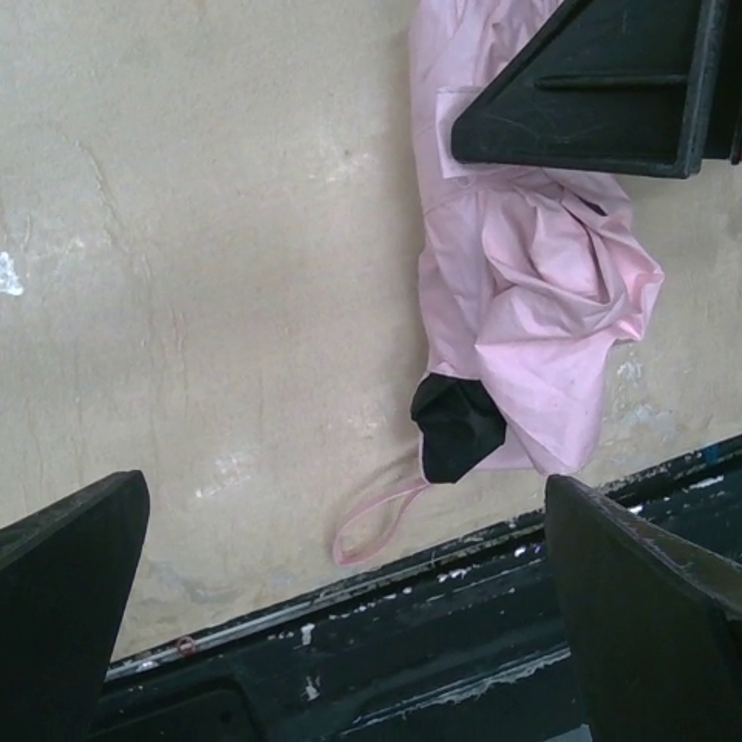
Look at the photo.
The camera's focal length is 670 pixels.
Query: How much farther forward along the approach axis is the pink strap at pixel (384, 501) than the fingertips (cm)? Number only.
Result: 8.5
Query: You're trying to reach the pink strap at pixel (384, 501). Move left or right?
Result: right
